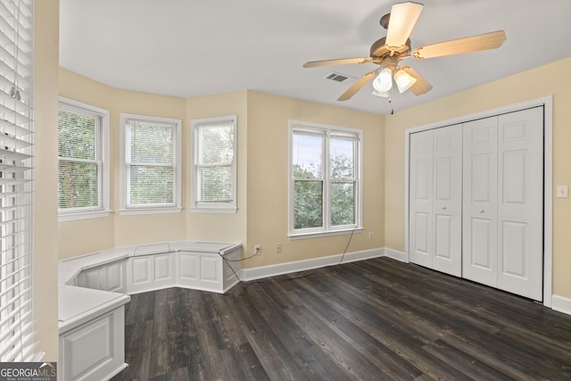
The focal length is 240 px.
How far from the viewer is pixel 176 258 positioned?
3.14 m

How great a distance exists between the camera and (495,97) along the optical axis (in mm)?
2980

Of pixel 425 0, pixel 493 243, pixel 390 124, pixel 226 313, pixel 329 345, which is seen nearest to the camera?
pixel 425 0

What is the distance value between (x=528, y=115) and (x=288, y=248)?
10.9 feet

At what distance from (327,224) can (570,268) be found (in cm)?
267

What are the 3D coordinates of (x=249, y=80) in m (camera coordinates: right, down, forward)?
(-0.45, -1.37, 3.02)

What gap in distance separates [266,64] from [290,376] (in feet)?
9.25

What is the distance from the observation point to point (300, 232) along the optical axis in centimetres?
374

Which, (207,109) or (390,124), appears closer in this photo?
(207,109)

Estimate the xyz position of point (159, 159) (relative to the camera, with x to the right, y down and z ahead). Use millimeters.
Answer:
(-1785, -442, 3424)

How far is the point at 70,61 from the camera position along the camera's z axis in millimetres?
2510

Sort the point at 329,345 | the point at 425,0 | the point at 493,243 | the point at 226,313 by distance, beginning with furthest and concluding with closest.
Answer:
the point at 493,243 > the point at 226,313 > the point at 329,345 > the point at 425,0

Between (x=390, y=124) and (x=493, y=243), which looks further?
(x=390, y=124)

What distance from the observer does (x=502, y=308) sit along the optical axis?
2576 millimetres

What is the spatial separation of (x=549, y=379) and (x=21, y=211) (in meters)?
3.09

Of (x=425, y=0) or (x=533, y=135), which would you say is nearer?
(x=425, y=0)

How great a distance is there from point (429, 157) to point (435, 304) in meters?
2.15

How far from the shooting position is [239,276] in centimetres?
330

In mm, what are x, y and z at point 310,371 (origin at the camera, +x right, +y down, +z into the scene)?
(173, 1274, 1703)

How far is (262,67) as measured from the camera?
8.79ft

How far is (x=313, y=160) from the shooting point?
3.89 m

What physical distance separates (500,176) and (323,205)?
228 cm

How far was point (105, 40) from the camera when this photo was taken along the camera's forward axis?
218 centimetres
